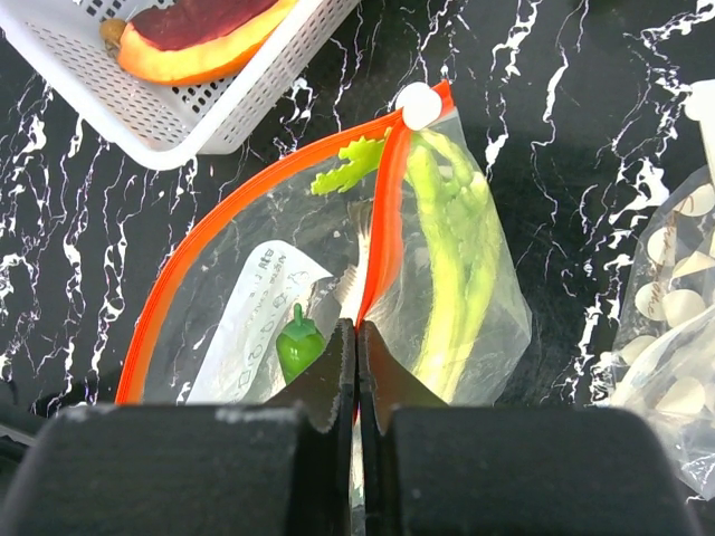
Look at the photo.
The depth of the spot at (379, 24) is 16 inches.
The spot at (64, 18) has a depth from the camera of 16 inches.
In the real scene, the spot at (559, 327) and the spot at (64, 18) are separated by 21 inches, point to point.
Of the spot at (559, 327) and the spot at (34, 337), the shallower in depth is the spot at (559, 327).
